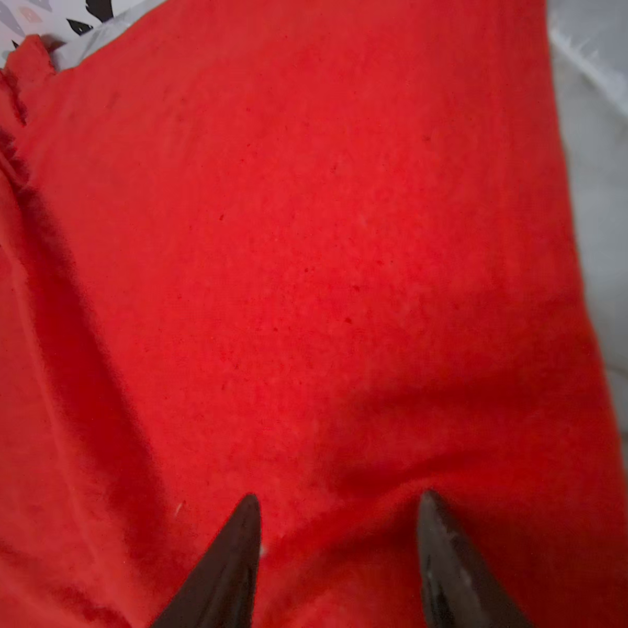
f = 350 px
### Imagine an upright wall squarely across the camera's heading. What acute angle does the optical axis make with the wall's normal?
55°

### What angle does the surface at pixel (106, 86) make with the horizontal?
1°

